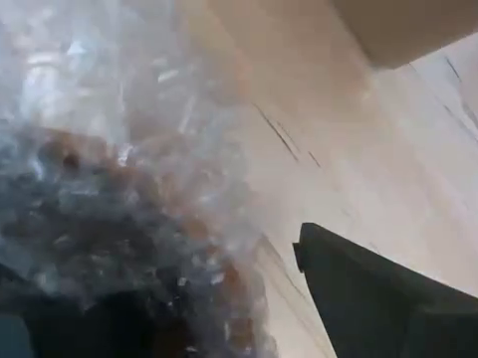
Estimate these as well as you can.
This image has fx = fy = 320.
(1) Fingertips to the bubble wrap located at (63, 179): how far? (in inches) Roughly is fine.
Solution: Looks like 3 in.
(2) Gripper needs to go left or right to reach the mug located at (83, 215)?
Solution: Left!
